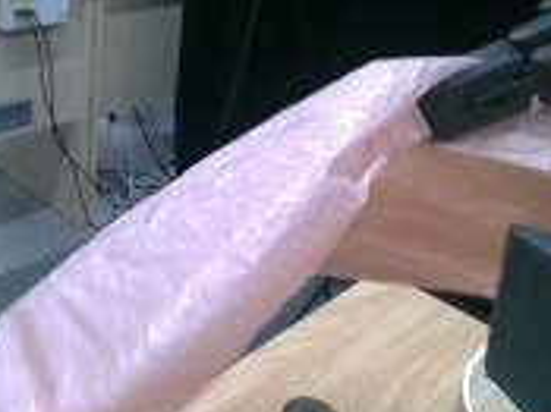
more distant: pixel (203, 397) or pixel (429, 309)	pixel (429, 309)
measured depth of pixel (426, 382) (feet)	2.1
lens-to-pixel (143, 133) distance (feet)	7.3
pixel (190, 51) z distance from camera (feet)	5.1
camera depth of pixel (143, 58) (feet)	5.8
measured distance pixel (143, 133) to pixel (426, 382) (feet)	5.7
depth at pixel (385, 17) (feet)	4.9
